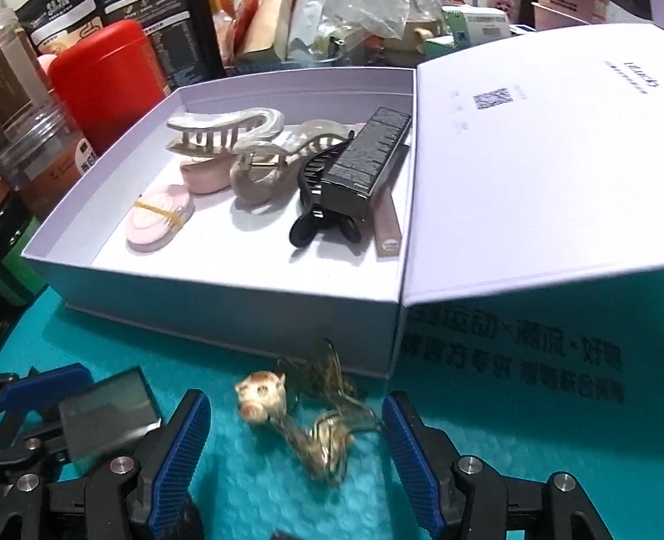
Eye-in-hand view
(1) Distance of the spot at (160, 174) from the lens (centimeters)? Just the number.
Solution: 27.6
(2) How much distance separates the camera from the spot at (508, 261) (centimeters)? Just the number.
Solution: 8.7
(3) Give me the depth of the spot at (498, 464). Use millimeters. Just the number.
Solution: 113
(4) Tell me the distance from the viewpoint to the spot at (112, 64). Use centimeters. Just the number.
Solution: 21.0
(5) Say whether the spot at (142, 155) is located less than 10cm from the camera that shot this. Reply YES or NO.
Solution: NO.
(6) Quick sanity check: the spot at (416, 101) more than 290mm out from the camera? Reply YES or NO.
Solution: NO.
